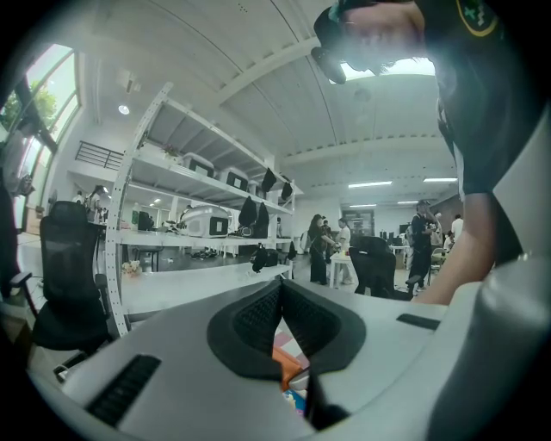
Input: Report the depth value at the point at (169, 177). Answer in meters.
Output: Looks like 0.72 meters.
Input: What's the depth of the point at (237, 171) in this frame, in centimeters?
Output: Depth: 116 centimeters.
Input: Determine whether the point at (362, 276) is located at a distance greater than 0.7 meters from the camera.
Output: yes
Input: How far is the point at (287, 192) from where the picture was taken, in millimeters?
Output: The depth is 1763 millimeters.
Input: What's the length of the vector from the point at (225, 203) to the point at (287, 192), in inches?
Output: Estimated: 33 inches.
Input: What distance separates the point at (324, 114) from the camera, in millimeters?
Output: 1639 millimeters or so.
